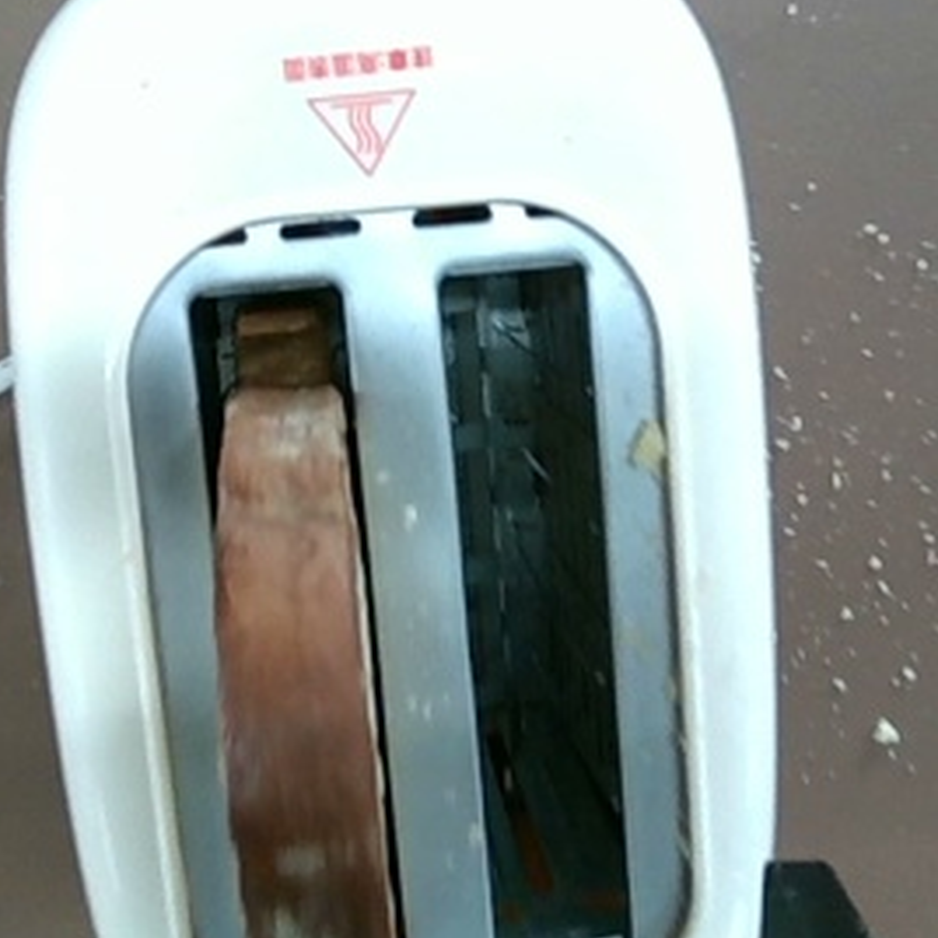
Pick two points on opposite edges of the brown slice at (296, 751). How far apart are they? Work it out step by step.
Actual span: about 1.8 cm
Edges: (224, 758), (377, 744)
Span in the image = sqrt((377 - 224)^2 + (758 - 744)^2) = 154 px
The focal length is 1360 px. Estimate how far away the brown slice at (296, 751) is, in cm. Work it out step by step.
Depth = focal length * actual span / span in the image = 1360 * 1.8 / 154 = 15.9 cm
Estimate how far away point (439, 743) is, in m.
0.240
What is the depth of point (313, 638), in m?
0.165
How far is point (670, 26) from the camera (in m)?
0.229
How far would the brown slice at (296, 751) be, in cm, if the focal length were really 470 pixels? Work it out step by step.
Depth = focal length * actual span / span in the image = 470 * 1.8 / 154 = 5.5 cm
